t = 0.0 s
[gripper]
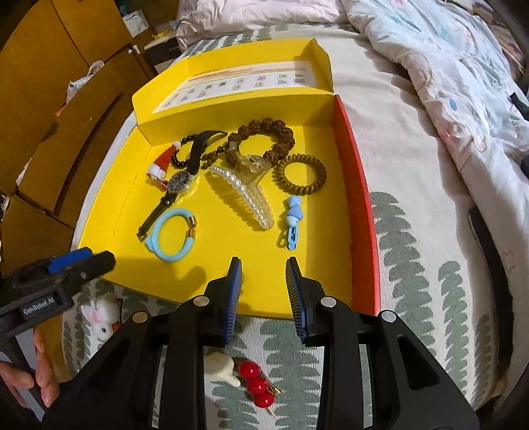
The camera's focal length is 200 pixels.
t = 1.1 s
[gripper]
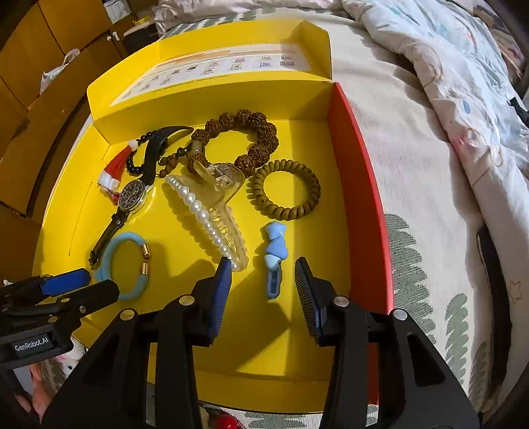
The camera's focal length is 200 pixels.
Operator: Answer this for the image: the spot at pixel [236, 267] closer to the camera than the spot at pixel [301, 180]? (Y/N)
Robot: Y
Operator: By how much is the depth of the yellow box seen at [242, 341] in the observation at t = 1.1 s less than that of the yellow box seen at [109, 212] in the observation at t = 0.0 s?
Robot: 123 millimetres
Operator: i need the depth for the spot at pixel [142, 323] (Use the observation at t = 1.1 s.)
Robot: 64 millimetres
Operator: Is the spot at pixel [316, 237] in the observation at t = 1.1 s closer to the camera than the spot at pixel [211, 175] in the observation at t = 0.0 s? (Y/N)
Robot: Y
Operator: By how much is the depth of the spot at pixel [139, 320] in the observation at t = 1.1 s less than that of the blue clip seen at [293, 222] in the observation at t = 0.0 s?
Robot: 126 millimetres
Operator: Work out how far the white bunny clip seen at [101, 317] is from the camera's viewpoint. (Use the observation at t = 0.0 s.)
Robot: 163 millimetres
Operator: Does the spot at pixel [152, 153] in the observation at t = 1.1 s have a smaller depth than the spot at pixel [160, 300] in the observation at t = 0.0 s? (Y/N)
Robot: Y
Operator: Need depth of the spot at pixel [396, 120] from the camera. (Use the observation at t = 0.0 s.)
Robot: 249 millimetres
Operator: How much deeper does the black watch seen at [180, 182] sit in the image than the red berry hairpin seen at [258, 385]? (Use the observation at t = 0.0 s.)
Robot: 118 millimetres
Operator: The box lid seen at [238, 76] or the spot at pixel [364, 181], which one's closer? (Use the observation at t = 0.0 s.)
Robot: The spot at pixel [364, 181]
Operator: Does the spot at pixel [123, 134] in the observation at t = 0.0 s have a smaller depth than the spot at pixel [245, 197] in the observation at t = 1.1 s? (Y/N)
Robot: N
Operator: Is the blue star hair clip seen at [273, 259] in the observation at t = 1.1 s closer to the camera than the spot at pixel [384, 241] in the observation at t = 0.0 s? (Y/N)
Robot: Y
